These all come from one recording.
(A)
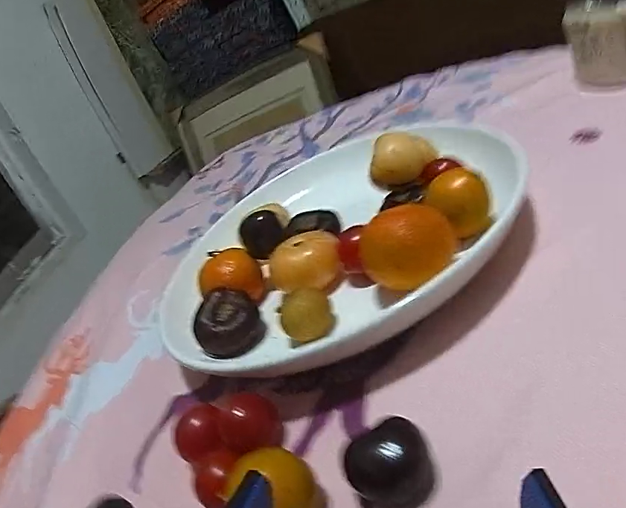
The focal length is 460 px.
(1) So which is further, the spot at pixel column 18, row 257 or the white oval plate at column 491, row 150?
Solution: spot at pixel column 18, row 257
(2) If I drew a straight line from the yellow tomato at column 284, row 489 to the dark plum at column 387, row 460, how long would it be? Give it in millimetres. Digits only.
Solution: 38
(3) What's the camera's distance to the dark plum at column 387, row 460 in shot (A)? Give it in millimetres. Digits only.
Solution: 142
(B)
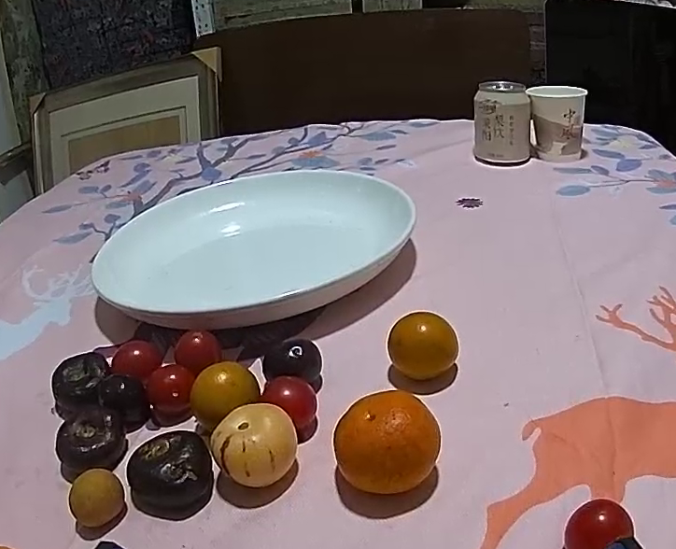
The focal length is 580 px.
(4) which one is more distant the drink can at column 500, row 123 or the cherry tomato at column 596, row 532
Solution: drink can
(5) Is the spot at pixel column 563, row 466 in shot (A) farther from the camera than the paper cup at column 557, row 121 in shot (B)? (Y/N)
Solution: N.
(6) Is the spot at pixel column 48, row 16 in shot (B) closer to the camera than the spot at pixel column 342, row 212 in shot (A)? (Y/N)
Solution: N.
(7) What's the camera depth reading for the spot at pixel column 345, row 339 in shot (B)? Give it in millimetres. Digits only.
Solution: 358
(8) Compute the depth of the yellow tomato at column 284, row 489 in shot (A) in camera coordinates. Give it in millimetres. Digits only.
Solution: 145
